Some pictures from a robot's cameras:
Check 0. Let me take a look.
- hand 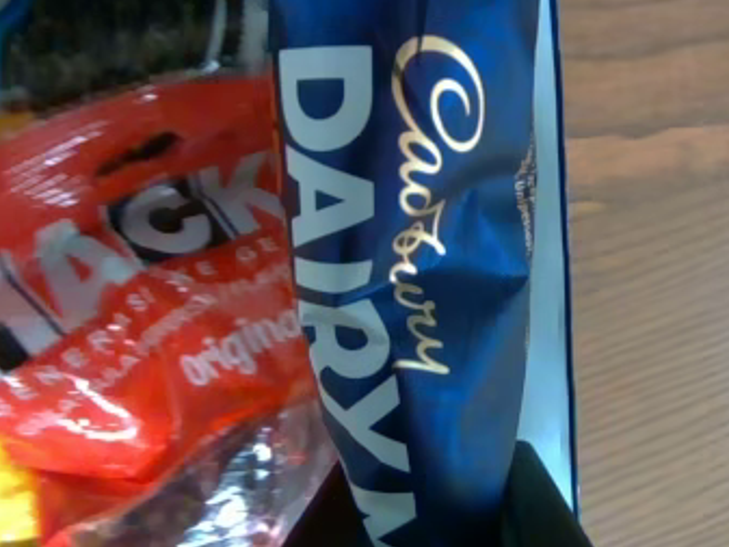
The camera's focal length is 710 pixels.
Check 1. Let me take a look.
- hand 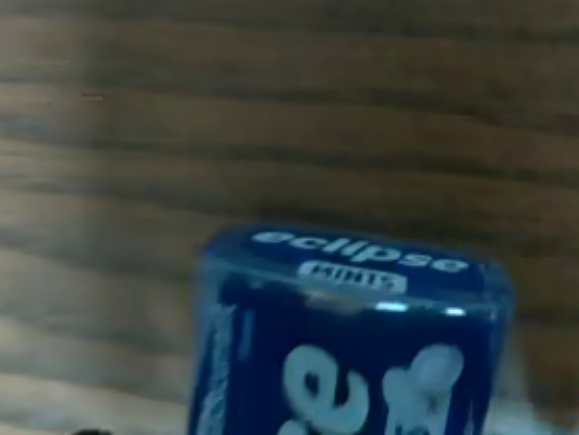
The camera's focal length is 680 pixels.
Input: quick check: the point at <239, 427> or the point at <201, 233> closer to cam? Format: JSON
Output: {"value": "point at <239, 427>"}
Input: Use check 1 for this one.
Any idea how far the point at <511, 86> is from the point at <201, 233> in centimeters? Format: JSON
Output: {"value_cm": 5.1}
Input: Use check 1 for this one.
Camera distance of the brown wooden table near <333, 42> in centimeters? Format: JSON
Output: {"value_cm": 9.7}
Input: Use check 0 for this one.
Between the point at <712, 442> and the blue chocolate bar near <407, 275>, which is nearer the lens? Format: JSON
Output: {"value": "blue chocolate bar near <407, 275>"}
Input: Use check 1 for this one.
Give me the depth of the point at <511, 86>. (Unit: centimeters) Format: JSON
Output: {"value_cm": 9.3}
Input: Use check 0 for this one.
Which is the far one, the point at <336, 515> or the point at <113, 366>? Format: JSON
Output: {"value": "point at <113, 366>"}
